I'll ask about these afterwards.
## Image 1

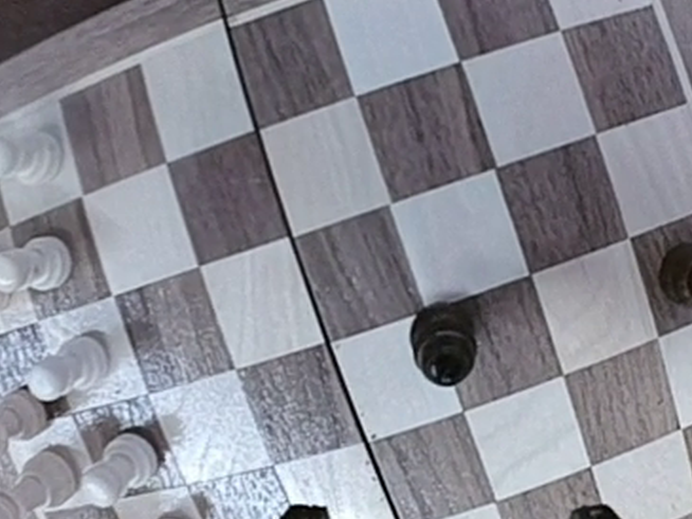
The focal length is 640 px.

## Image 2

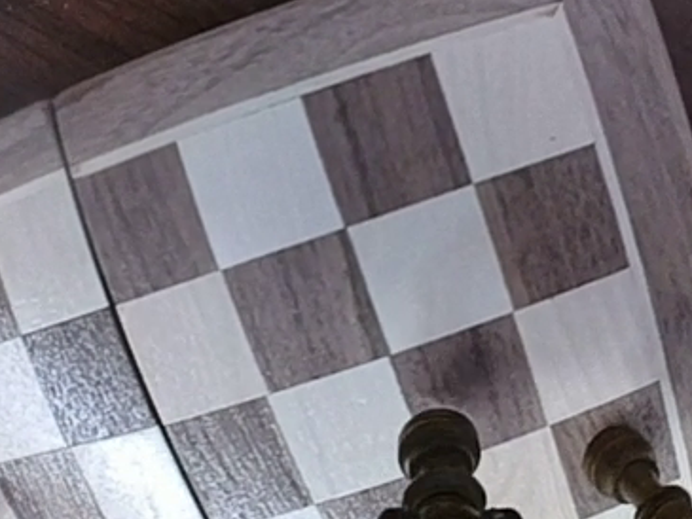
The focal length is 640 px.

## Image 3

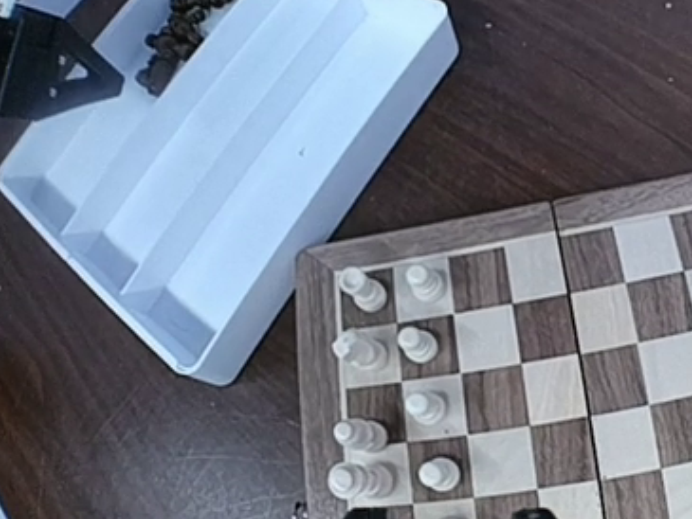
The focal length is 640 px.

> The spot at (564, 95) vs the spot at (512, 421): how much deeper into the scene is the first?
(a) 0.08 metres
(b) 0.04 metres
(a)
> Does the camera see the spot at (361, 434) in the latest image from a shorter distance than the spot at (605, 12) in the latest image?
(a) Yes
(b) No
(a)
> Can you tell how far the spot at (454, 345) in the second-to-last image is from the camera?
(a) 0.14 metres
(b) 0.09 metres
(a)
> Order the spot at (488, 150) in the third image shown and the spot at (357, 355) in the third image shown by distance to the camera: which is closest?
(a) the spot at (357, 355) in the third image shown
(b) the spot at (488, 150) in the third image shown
(a)
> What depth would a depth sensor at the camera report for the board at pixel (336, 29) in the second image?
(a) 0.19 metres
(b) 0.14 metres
(b)
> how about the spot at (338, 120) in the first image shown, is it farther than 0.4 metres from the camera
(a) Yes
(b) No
(b)
